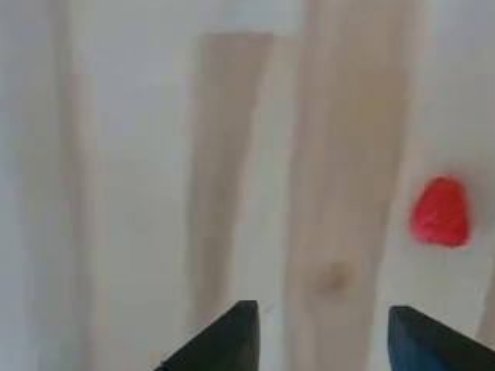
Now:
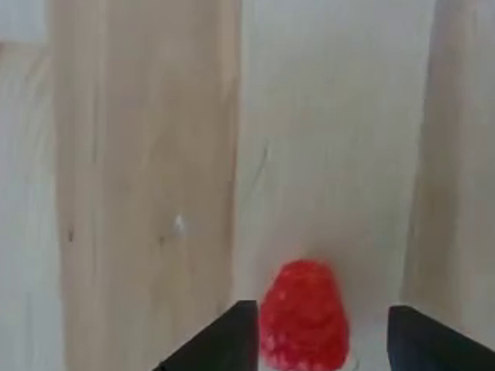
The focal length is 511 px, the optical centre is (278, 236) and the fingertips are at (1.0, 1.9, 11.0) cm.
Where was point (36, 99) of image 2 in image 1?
[288, 75]
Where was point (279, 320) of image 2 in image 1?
[427, 212]
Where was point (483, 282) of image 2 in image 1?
out of view
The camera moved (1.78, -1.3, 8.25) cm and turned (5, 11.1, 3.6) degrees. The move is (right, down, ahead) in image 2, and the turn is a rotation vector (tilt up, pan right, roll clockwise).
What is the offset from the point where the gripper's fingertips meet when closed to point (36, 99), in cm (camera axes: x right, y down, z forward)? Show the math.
Same point in image 1: (288, 75)
Lens distortion: small
With the camera's turn undone = (288, 75) rotated by (-5, -11.1, -3.6) degrees = (180, 123)
Disparity in x = 180 − 36 = 144 px
Pixels from centre = 180 − 278 = -98 px
Depth = (focal length × move right − pixels from centre × move ahead) ÷ disparity = (511 × 1.78 − (-98) × 8.25) ÷ 144 = (909.58 − (-808.5)) ÷ 144 = 1718.08 ÷ 144 = 11.9 cm
Right of the camera = (x − centre x) × depth ÷ focal length = (36 − 278) × 11.9 ÷ 511 = -5.6 cm
Down from the camera = (y − centre y) × depth ÷ focal length = (99 − 236) × 11.9 ÷ 511 = -3.2 cm
From the fingertips = (right, down, depth) − fingertips = (-5.6, -3.2, 11.9) − (1.0, 1.9, 11.0) = (-6.6, -5.1, 0.9) cm
Between the fingers? no
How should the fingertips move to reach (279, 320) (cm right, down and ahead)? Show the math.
Same point in image 1: (427, 212)
Lens distortion: small
With the camera's turn undone = (427, 212) rotated by (-5, -11.1, -3.6) degrees = (324, 251)
Disparity in y = 251 − 320 = -69 px
Pixels from centre = 251 − 236 = 15 px
Depth = (focal length × move down − pixels from centre × move ahead) ÷ disparity = (511 × (-1.3) − 15 × 8.25) ÷ (-69) = (-664.3 − 123.75) ÷ (-69) = -788.05 ÷ (-69) = 11.4 cm
Right of the camera = (x − centre x) × depth ÷ focal length = (279 − 278) × 11.4 ÷ 511 = 0.0 cm
Down from the camera = (y − centre y) × depth ÷ focal length = (320 − 236) × 11.4 ÷ 511 = 1.9 cm
From the fingertips = (right, down, depth) − fingertips = (0.0, 1.9, 11.4) − (1.0, 1.9, 11.0) = (-1.0, 0.0, 0.4) cm
Between the fingers? yes
